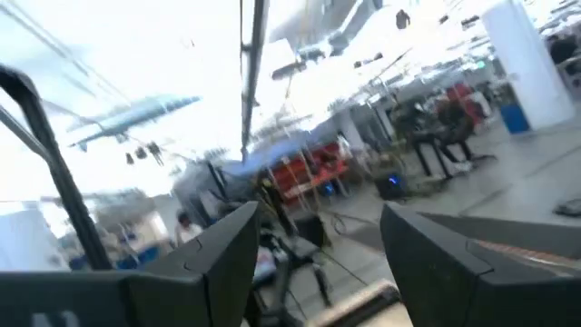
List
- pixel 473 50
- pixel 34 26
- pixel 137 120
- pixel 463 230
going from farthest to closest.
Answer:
pixel 473 50, pixel 137 120, pixel 463 230, pixel 34 26

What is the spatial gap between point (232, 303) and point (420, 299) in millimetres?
50

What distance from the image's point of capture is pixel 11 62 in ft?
9.726

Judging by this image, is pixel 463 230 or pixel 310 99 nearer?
pixel 463 230

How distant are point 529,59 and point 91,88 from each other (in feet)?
21.792

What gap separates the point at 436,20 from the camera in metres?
5.035

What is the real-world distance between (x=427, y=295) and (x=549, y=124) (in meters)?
6.652

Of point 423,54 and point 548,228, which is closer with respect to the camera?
point 548,228

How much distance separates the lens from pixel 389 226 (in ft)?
0.313

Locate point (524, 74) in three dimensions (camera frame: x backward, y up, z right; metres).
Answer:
(-4.935, 1.542, 3.942)

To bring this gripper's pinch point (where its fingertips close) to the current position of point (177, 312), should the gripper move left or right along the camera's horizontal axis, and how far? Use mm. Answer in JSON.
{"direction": "left", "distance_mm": 30}

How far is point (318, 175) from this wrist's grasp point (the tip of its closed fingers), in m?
5.574

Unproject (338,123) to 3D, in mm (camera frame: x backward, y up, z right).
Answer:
(-5600, 790, 859)

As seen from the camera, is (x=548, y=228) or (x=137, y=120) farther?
(x=137, y=120)

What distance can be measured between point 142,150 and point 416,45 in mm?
5103

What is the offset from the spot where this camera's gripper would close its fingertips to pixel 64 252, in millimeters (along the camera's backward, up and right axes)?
(-2678, -826, -2213)

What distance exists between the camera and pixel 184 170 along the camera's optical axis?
5.018 m

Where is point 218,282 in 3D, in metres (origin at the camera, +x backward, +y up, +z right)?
(-0.066, -0.027, -0.017)

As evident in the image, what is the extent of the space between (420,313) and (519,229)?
386.8 cm

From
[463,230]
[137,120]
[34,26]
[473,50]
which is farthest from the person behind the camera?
[473,50]

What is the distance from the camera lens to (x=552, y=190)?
136.26 inches

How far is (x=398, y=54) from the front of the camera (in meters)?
5.305

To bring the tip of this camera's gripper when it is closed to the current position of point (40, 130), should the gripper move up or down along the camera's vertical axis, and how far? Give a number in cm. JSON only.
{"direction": "up", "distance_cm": 11.2}

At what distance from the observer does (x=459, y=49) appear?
17.231 ft

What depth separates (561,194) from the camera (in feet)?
10.790

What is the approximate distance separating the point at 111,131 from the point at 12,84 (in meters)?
4.192

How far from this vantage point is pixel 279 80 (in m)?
5.154
